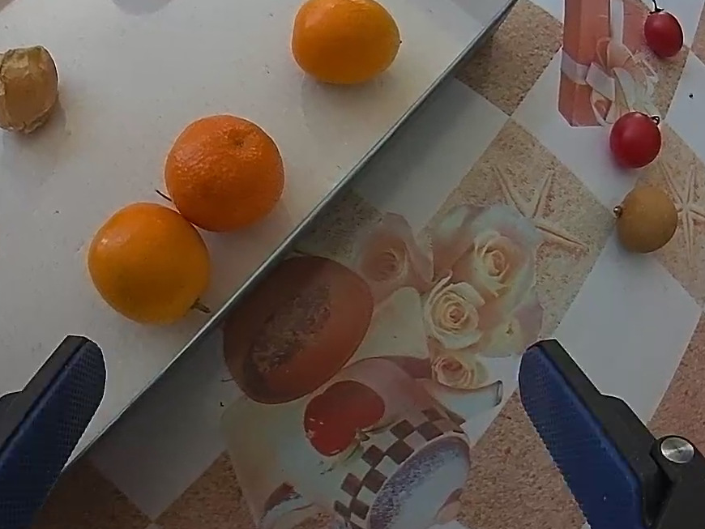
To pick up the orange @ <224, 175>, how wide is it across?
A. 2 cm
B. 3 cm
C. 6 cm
B
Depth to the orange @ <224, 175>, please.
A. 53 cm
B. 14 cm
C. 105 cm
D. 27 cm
B
